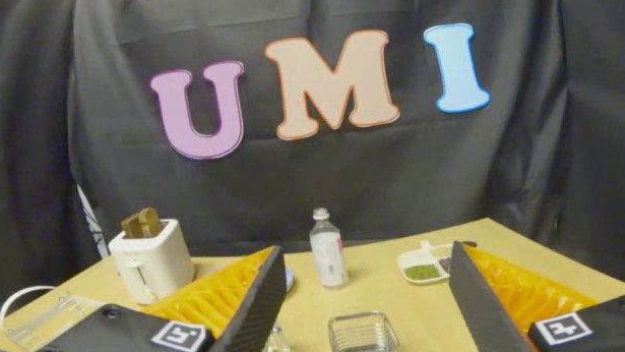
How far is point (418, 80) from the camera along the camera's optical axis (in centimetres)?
90.2

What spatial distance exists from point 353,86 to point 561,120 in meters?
0.693

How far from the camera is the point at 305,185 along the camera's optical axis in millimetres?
989

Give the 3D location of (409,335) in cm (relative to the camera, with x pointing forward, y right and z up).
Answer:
(45.3, 13.3, -29.4)

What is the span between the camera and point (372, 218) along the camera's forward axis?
994mm

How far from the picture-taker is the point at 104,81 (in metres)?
0.949

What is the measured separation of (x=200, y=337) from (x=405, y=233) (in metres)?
0.968

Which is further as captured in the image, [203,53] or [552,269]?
[203,53]

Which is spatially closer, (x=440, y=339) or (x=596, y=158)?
(x=440, y=339)

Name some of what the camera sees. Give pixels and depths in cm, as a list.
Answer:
- bottle (327, 247): 63.6 cm

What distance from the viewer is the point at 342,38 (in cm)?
88.4

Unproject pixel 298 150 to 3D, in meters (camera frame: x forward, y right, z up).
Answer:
(0.965, -0.042, 0.085)

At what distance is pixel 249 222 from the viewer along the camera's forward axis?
3.376 feet

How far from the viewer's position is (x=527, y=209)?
874mm

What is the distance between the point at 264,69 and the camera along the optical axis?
0.917 meters

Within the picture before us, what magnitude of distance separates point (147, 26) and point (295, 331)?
1.059m

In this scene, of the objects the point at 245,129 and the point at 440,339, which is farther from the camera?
the point at 245,129

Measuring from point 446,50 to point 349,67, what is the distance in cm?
30.5
